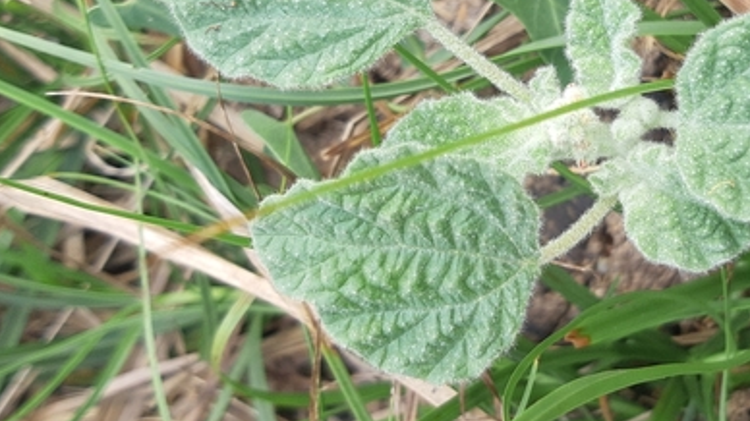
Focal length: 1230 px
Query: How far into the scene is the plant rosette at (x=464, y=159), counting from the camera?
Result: 4.9 inches
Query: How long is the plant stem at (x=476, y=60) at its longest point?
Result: 0.6 inches
